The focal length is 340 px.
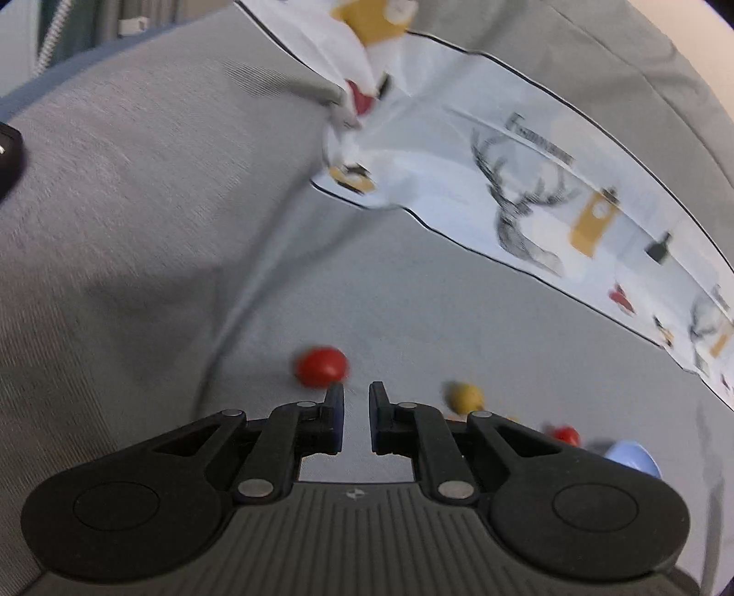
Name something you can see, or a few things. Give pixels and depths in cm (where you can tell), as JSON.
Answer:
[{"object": "lone tomato", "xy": [321, 367], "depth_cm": 22.0}, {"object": "plate", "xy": [635, 461]}]

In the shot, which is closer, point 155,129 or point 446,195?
point 155,129

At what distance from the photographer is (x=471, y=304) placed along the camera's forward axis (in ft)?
1.071

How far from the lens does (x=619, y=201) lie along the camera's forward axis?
41.2 centimetres

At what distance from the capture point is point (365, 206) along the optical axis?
353mm

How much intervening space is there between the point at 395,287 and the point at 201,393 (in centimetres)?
18.6

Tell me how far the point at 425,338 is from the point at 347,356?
7.3cm

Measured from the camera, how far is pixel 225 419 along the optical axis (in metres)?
0.090

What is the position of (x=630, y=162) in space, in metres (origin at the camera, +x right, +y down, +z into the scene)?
(0.421, -0.226, 0.366)

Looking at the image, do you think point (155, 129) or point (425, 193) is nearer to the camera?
point (155, 129)

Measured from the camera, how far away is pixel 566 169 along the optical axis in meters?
0.409

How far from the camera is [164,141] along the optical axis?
10.8cm

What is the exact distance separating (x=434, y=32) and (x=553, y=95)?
178 mm

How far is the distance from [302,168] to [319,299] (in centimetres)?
10.6

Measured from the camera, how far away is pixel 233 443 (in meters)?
0.082

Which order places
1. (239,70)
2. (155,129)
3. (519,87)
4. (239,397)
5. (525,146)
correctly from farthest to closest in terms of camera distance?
(525,146)
(519,87)
(239,397)
(239,70)
(155,129)

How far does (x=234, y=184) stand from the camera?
139mm

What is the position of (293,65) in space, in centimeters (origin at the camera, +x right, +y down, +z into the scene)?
(-4.5, -16.8, 19.1)
